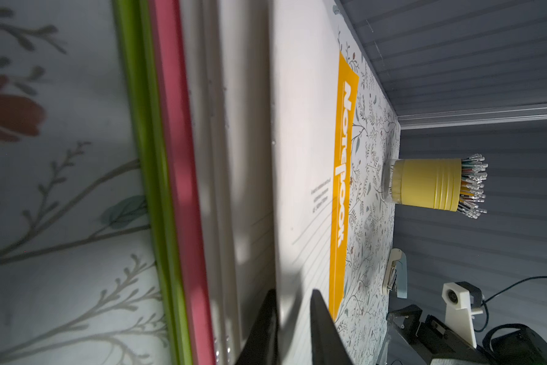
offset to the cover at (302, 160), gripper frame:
Right 4 millimeters; up 54 millimeters; forward 28 millimeters.
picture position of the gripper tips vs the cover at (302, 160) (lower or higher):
Lower.
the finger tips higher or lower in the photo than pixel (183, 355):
Higher.
